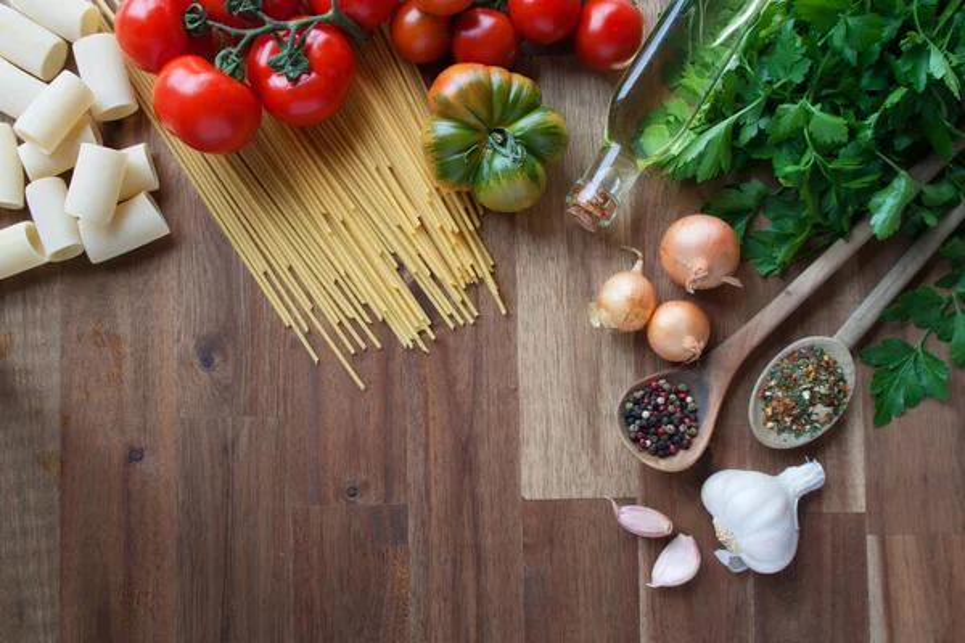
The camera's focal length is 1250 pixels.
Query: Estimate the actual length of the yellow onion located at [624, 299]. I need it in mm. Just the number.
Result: 42
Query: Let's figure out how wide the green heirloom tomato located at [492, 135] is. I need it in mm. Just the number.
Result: 80
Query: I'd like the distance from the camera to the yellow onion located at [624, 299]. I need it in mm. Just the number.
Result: 646
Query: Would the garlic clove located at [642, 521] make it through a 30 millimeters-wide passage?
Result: Yep
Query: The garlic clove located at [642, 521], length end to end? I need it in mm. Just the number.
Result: 39
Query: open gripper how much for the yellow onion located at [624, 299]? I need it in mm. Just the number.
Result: 29
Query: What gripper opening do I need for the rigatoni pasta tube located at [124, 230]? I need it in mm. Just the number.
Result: 24
